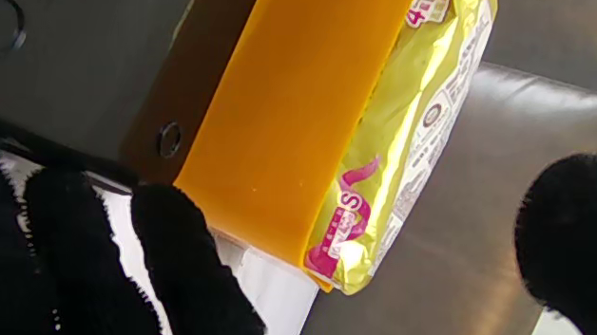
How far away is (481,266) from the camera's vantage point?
0.524m

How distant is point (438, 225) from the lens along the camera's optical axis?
1.786 feet

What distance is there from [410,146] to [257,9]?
0.256ft

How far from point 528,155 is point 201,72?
1.522 ft

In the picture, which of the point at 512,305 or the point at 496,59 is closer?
the point at 512,305

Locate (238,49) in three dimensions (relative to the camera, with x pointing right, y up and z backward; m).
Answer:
(-0.024, 0.045, -0.203)

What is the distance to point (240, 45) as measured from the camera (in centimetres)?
20.4

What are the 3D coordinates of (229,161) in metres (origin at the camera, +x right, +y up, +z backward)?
(-0.026, 0.002, -0.191)

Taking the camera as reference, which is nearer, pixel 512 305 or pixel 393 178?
pixel 393 178

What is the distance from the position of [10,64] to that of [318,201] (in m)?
0.116

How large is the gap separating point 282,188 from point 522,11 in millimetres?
499

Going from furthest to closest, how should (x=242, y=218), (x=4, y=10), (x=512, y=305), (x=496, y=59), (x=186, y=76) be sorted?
(x=496, y=59), (x=512, y=305), (x=242, y=218), (x=186, y=76), (x=4, y=10)

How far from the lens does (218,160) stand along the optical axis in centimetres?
19.2

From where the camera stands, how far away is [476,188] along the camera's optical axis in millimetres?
549

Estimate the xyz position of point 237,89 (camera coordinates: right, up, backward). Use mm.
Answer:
(-24, 29, -198)

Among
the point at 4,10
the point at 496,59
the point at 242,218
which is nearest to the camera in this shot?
the point at 4,10

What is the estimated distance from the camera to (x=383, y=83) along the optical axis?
19.7 centimetres

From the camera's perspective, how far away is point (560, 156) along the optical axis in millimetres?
546

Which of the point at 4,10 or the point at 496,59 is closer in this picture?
the point at 4,10

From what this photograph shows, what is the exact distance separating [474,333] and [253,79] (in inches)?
15.65

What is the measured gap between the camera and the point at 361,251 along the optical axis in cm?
19.4

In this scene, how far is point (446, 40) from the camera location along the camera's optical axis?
0.204m

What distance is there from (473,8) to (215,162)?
109 millimetres
